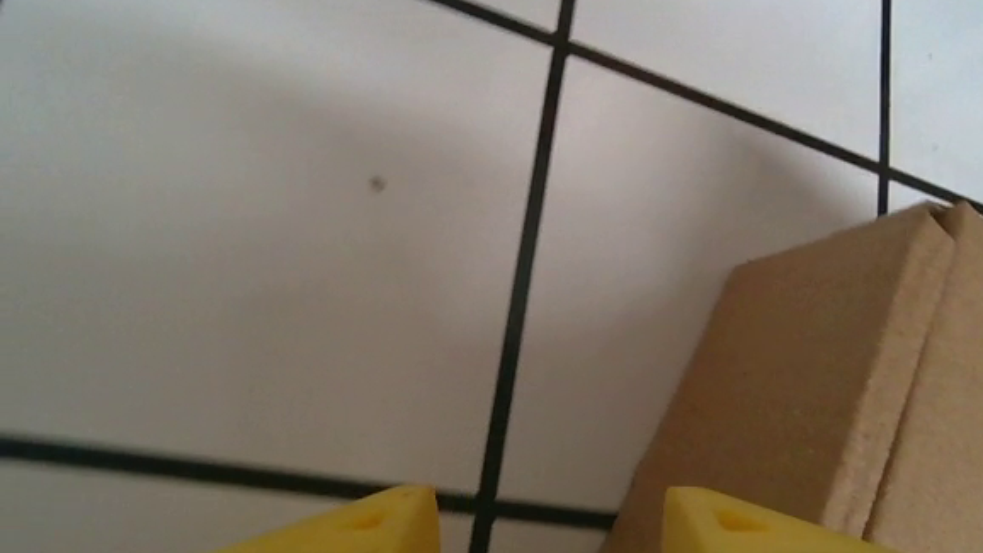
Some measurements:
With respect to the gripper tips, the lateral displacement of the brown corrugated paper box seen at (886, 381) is five centimetres to the right.
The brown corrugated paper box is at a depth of ten centimetres.
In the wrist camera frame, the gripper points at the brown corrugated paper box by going up.
